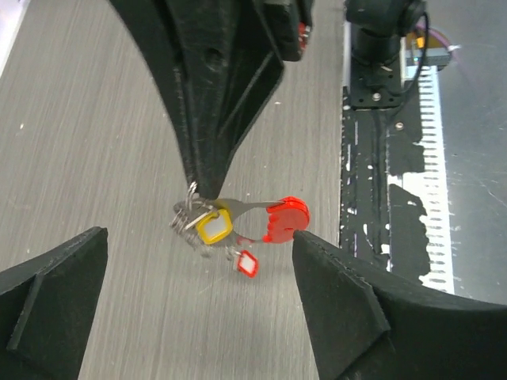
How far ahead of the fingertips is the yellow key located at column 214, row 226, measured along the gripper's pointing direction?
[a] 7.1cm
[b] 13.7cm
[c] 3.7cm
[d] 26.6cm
[c] 3.7cm

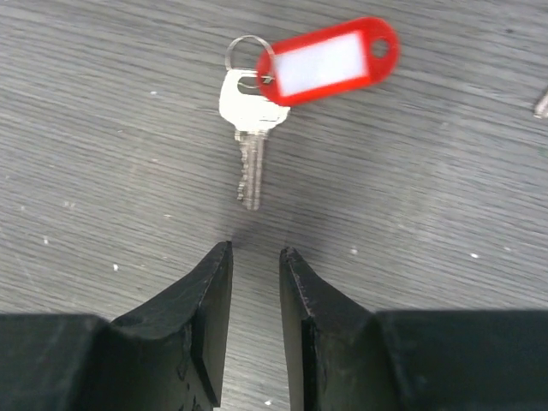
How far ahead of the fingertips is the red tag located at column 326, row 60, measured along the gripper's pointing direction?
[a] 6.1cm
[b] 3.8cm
[b] 3.8cm

